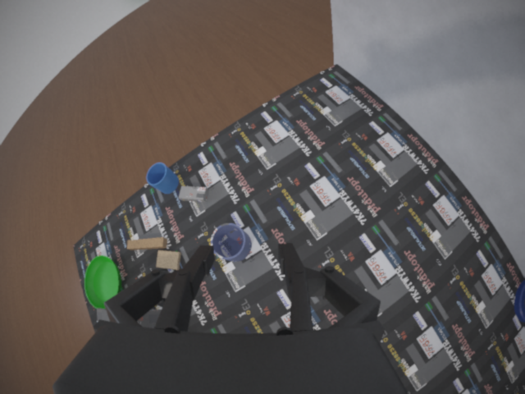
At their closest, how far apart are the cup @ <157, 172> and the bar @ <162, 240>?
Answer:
10.2 centimetres
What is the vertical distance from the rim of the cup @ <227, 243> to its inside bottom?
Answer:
3.7 centimetres
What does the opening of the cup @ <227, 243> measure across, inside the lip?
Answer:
5.7 centimetres
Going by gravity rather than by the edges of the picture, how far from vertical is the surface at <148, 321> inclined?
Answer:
0 degrees
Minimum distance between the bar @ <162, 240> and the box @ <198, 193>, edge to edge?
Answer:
8.7 centimetres
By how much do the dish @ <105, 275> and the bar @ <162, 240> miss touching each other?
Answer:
4.7 centimetres
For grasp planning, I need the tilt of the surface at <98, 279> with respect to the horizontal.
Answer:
1 degree
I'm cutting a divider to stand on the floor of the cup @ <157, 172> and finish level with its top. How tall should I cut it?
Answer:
5.1 centimetres
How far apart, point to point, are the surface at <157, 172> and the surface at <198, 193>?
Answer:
11.9 centimetres
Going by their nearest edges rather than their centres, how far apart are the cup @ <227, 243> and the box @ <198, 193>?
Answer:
8.2 centimetres
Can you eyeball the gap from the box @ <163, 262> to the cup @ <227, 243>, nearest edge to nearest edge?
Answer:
8.7 centimetres
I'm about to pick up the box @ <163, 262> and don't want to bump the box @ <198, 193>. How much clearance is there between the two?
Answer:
10.9 centimetres
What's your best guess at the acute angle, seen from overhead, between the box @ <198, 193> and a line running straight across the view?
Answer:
8 degrees
